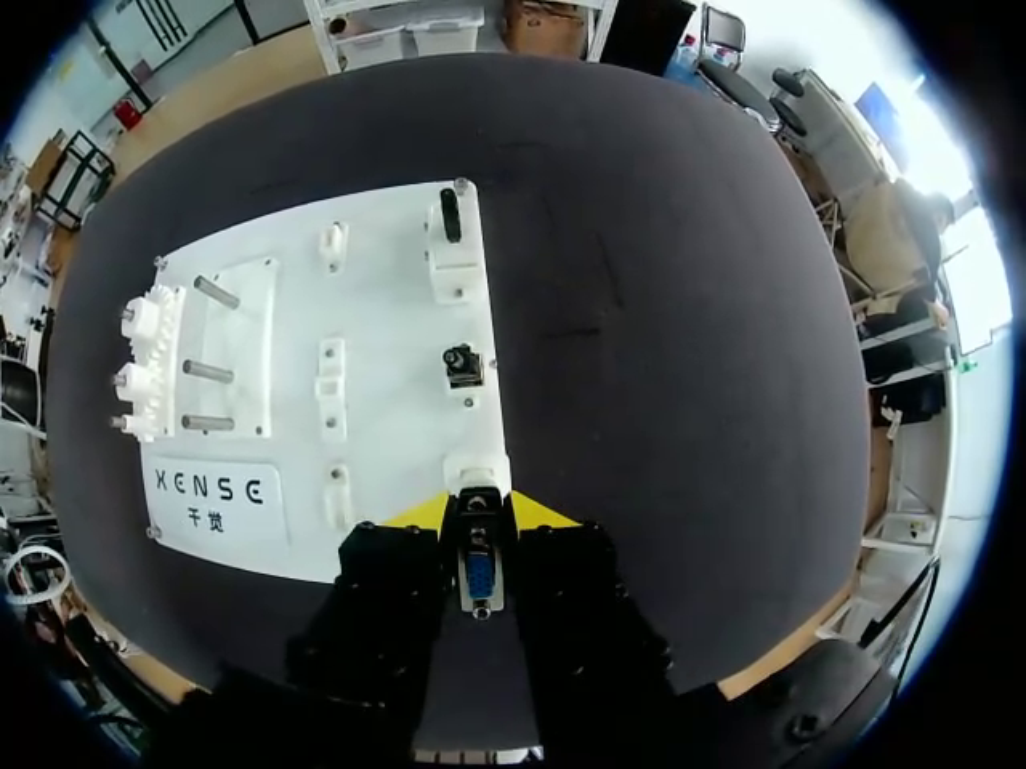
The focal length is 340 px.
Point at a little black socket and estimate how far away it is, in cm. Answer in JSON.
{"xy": [462, 366], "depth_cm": 16.5}
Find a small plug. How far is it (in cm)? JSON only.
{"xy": [480, 563], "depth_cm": 8.7}
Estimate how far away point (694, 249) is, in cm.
22.0
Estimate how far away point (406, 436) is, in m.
0.179
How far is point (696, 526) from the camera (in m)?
0.188
